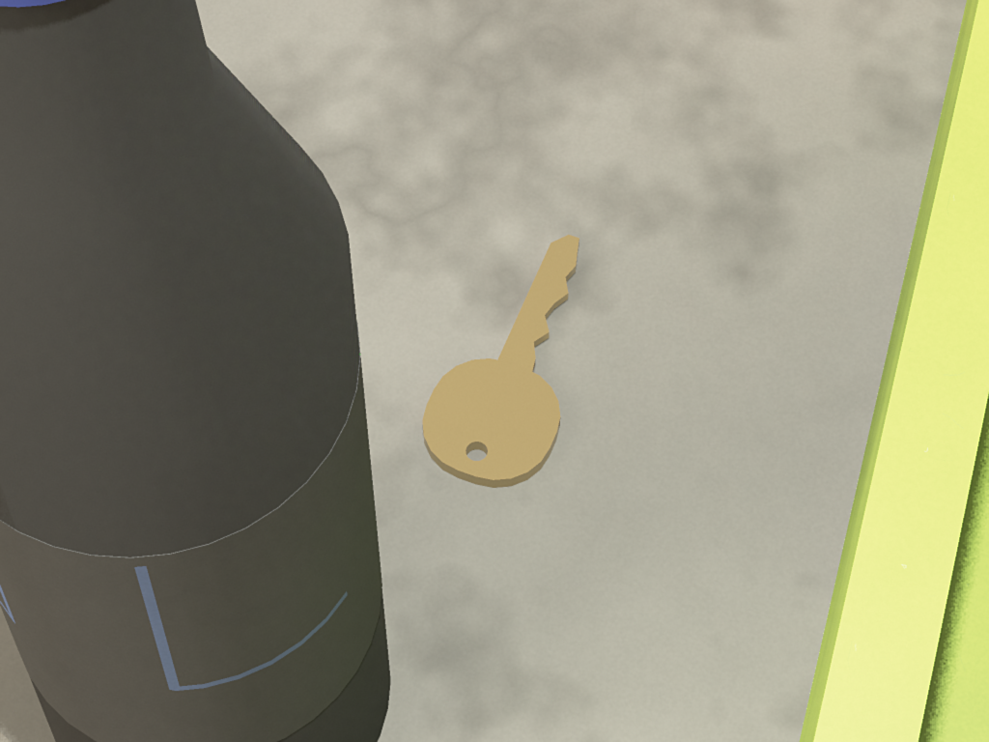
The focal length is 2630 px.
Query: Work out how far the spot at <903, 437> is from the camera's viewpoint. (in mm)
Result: approximately 350 millimetres
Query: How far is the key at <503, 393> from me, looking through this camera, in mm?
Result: approximately 487 millimetres
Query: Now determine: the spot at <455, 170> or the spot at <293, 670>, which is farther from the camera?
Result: the spot at <455, 170>
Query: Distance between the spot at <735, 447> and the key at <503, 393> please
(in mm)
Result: approximately 44 millimetres
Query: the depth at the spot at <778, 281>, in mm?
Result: approximately 502 millimetres
